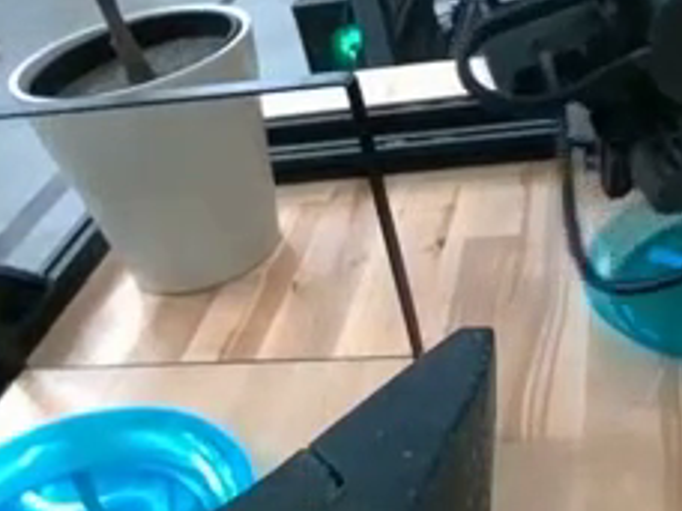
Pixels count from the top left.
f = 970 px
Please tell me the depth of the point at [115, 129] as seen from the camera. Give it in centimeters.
About 53.5 cm.

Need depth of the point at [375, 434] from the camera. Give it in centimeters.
About 7.9 cm.

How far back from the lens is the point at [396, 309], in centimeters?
About 54.1 cm.

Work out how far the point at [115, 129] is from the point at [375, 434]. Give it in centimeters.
About 47.8 cm.

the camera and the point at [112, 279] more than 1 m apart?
No.

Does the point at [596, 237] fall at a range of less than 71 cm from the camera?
Yes.

